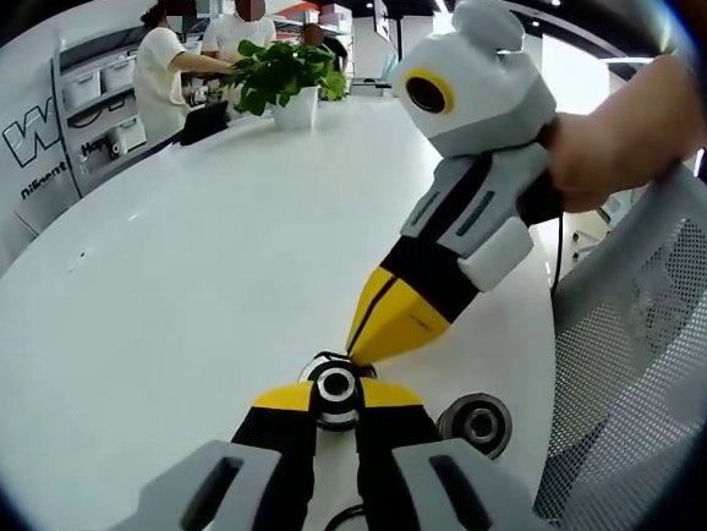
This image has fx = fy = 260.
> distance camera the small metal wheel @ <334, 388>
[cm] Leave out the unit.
12.5
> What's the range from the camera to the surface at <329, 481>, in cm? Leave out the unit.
9.8
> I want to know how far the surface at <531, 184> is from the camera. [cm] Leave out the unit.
8.3
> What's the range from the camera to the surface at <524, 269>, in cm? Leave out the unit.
21.4
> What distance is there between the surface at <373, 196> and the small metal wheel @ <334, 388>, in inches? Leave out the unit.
9.8
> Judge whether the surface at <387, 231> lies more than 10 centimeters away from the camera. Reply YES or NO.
YES
